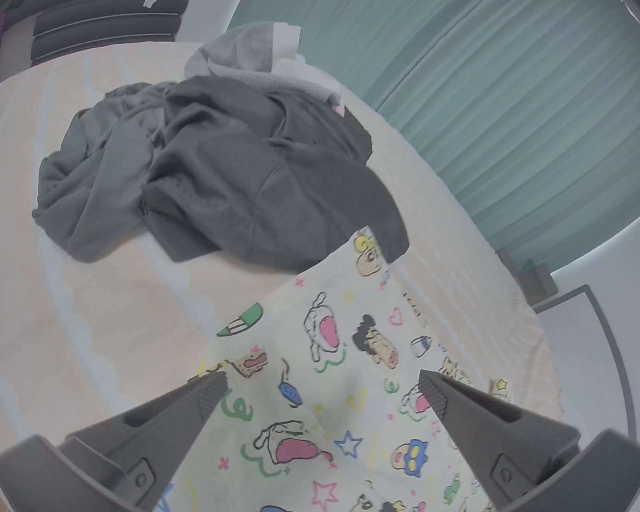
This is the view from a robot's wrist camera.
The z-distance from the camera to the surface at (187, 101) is 12.8 cm.
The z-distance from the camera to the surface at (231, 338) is 12.2 cm.
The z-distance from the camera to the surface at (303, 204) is 16.2 cm.
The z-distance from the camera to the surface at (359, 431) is 13.4 cm.
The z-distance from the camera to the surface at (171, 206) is 11.9 cm.
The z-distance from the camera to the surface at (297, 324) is 15.2 cm.
